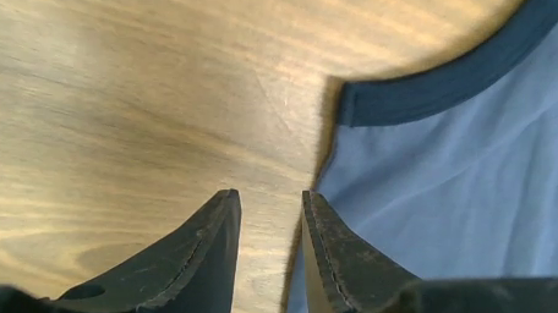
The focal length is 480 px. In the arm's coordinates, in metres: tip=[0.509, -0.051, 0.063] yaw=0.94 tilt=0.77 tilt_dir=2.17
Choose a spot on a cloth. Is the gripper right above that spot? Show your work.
Cloth: pixel (520, 159)
Going straight down, the gripper lands at: (240, 170)
Error right in the image: about 0.135 m
Error up in the image: about -0.004 m
Image right, in the arm's axes = (cos(yaw), sin(yaw)) = (cos(0.94), sin(0.94)) = (0.590, 0.808)
Image up, in the arm's axes = (-sin(yaw), cos(yaw)) = (-0.808, 0.590)
Move = error right * image right + error up * image up = 0.135 * (0.590, 0.808) + (-0.004) * (-0.808, 0.590) = (0.083, 0.107) m
New position = tip + move = (0.509, -0.051) + (0.083, 0.107) = (0.592, 0.056) m
Length of the move = sqrt(0.083^2 + 0.107^2) = 0.135 m
Lined up (within 0.02 m)? 0.135 >= 0.02, so no
